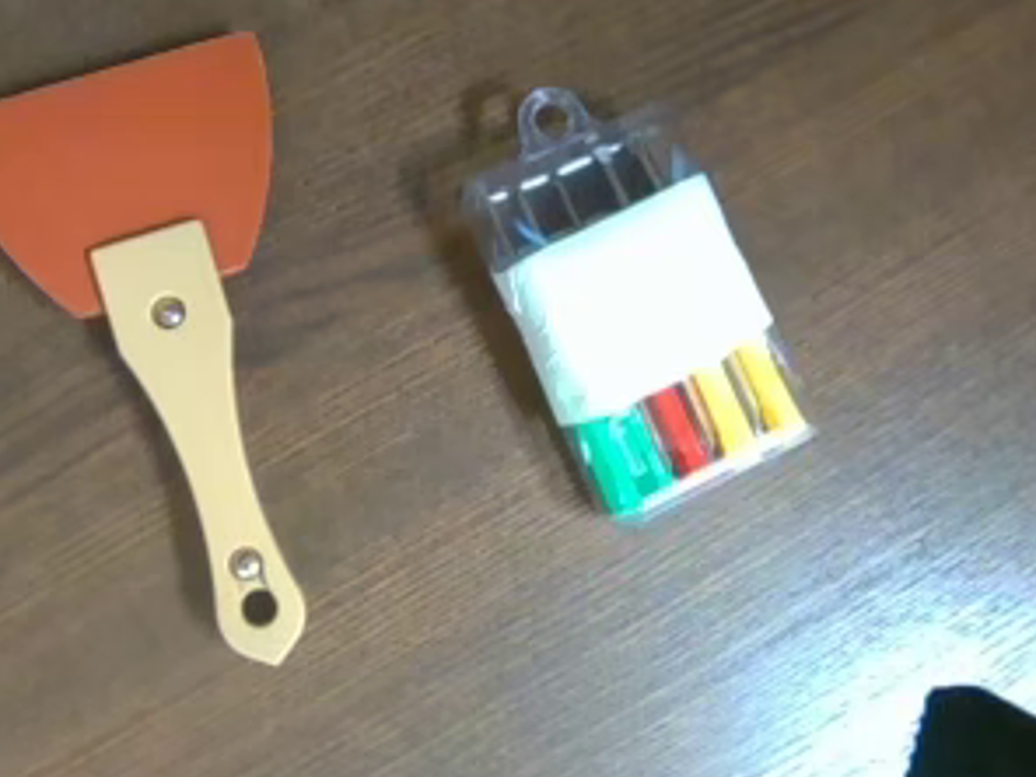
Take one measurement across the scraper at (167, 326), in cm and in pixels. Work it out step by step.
Real size ~ 17.9 cm
Opposite edges: (96, 76), (262, 658)
Apparent size = sqrt((262 - 96)**2 + (658 - 76)**2) = 605 px
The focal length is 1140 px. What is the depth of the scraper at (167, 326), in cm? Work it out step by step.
Depth = focal length * real size / apparent size = 1140 * 17.9 / 605 = 33.7 cm
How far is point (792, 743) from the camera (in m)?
0.341
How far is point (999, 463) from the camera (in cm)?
35.7
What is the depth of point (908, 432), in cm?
35.7
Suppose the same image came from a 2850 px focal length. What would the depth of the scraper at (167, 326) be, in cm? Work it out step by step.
Depth = focal length * real size / apparent size = 2850 * 17.9 / 605 = 84.3 cm
